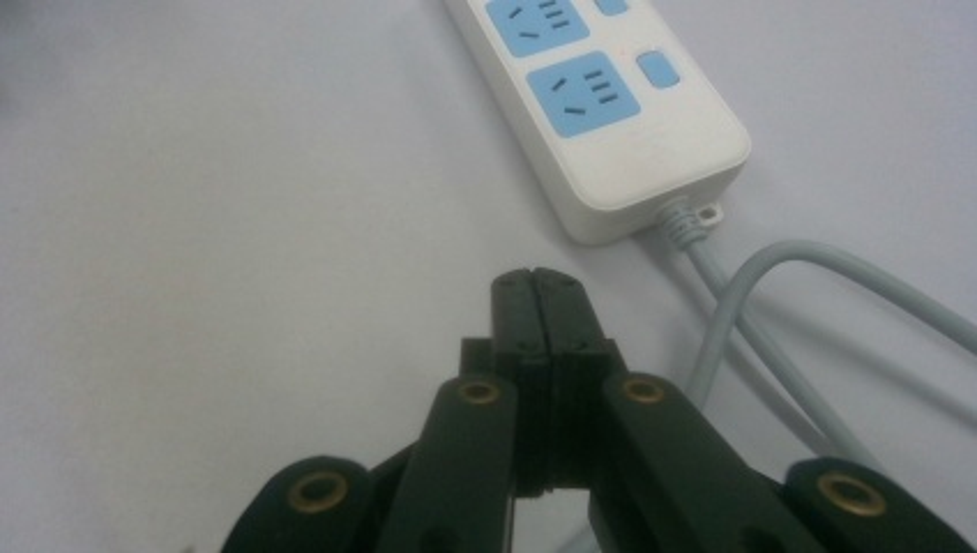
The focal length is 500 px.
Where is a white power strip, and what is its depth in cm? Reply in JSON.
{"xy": [625, 125], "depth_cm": 18.4}
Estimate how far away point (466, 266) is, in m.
0.196
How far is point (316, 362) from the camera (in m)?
0.182
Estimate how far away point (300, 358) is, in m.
0.182
